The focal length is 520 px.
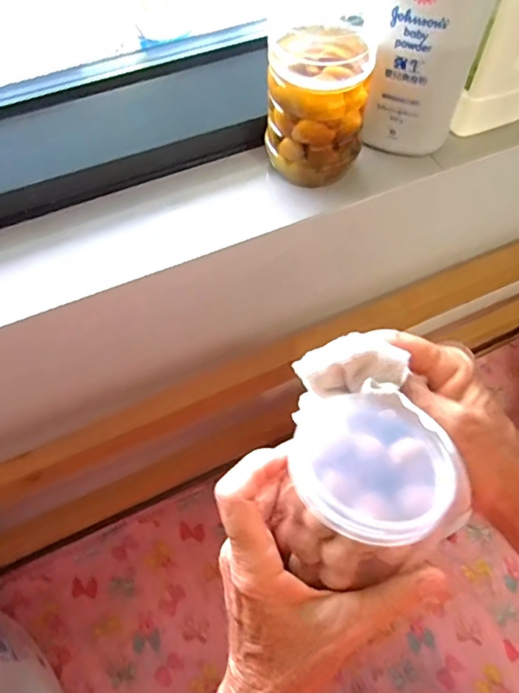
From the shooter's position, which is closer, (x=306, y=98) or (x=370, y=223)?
(x=306, y=98)

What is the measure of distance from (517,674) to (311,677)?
1.807 ft

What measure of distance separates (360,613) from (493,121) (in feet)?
1.449

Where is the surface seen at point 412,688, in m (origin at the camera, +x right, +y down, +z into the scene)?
(0.188, 0.421, 0.646)

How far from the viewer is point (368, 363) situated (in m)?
0.270

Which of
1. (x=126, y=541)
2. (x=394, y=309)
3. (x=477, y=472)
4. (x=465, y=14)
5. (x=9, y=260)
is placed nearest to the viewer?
(x=477, y=472)

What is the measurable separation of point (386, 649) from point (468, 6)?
2.253ft

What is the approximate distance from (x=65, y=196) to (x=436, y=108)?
1.077 ft

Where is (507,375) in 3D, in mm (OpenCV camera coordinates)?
(394, 46, 833)

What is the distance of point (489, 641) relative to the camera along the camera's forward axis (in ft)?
2.184

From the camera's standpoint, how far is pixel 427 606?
677mm

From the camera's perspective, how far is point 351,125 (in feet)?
1.326

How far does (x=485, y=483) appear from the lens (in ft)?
0.885

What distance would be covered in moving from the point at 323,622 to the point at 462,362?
15.1 centimetres

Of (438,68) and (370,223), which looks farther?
(370,223)

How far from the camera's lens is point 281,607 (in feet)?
0.812

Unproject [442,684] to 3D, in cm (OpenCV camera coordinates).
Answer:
(22.6, 41.6, 64.7)

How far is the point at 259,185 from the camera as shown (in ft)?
1.611

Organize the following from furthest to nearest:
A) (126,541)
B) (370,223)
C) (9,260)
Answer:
(126,541), (370,223), (9,260)

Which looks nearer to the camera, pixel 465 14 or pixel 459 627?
pixel 465 14

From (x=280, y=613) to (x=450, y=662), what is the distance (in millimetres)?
540

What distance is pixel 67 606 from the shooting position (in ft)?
2.267

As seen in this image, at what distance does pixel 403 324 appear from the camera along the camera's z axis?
56.7 cm
